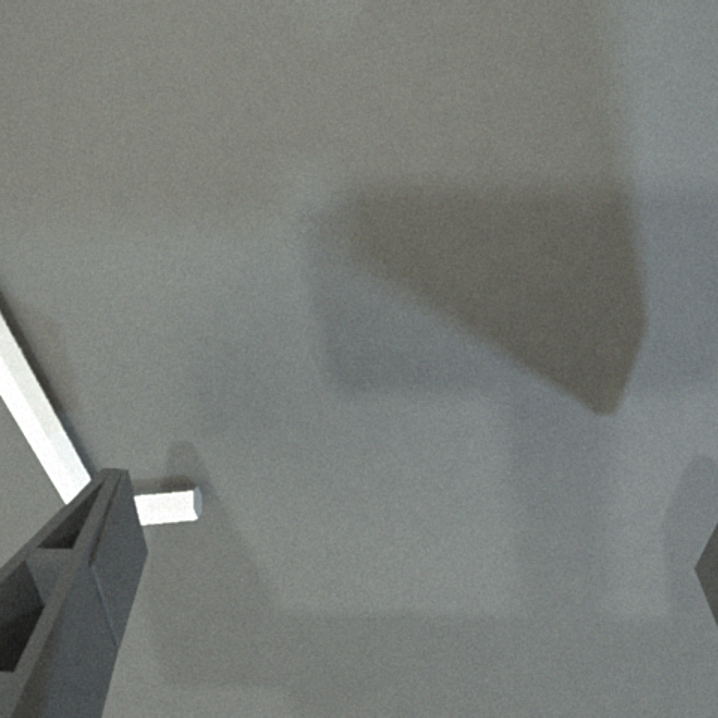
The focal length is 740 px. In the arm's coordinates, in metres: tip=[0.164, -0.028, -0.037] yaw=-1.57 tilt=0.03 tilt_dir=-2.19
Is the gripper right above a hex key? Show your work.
Hex key: pixel (24, 383)
Going straight down, the gripper lands at: (418, 421)
Error right in the image ≈ -0.056 m
Error up in the image ≈ 0.010 m
Image right, in the arm's axes = (cos(yaw), sin(yaw)) = (cos(-1.57), sin(-1.57)) = (0.001, -1.000)
Image up, in the arm's axes = (-sin(yaw), cos(yaw)) = (1.000, 0.001)
Move = error right × image right + error up × image up = -0.056 × (0.001, -1.000) + 0.010 × (1.000, 0.001) = (0.010, 0.056) m
Target = tip + move = (0.164, -0.028) + (0.010, 0.056) = (0.174, 0.028) m
Length of the move = √(0.010² + 0.056²) = 0.057 m
Lined up (within 0.02 m)? 0.057 ≥ 0.02, so no
